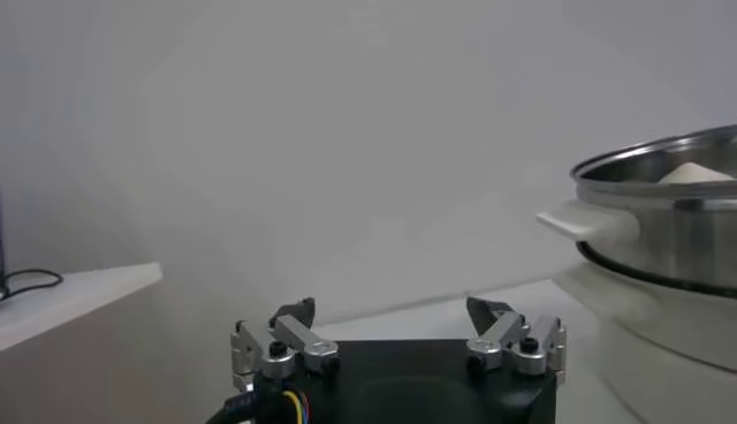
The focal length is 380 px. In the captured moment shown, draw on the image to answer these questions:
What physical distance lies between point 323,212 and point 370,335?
21.7 centimetres

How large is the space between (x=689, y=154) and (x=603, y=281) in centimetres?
22.9

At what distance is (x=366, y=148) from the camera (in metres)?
0.626

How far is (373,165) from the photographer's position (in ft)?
2.070

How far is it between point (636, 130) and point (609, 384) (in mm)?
426

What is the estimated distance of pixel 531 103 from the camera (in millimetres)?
600

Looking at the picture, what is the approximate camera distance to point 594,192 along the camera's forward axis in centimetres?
30.3

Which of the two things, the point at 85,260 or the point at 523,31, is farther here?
the point at 85,260

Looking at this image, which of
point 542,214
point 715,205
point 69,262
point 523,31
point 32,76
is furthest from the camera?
point 69,262

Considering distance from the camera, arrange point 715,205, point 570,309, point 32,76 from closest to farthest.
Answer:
1. point 715,205
2. point 570,309
3. point 32,76

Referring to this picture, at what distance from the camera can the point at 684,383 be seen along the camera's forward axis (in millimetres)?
268

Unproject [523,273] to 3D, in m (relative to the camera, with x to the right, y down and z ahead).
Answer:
(0.263, 0.101, 0.657)

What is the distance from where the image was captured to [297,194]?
64.6 cm

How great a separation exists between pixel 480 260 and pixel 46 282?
633 mm

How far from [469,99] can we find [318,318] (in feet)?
1.506

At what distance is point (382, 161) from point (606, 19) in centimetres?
40.3

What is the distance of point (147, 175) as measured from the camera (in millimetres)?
650

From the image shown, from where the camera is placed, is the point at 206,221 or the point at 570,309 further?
the point at 206,221

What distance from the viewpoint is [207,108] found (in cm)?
62.4

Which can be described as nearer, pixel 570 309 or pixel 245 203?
pixel 570 309

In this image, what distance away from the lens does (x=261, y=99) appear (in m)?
0.617

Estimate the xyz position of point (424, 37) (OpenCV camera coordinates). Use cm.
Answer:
(8.1, -27.7, 58.8)

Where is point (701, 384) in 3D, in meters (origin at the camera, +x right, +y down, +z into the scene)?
(0.227, 0.116, 0.258)
